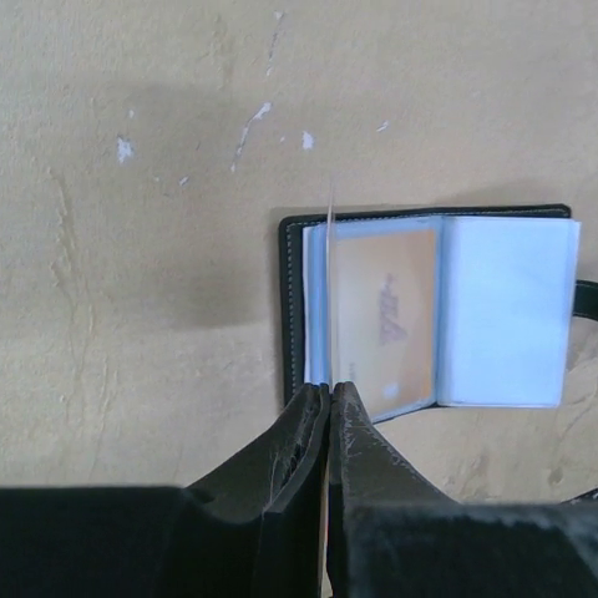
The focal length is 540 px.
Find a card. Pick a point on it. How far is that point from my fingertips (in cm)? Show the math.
Where the fingertips would meet: at (331, 395), depth ≈ 14.8 cm
Card: at (383, 277), depth ≈ 24.1 cm
Ahead = object depth - fingertip depth = 24.1 - 14.8 = 9.3 cm
Right of the fingertips ≈ 1.8 cm
Down from the fingertips ≈ -3.7 cm
Straight-line distance = √(ahead² + right² + down²) = √(9.3² + 1.8² + (-3.7)²) = 10.2 cm
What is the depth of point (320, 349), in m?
0.235
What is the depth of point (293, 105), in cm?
21.4
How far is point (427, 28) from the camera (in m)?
0.236
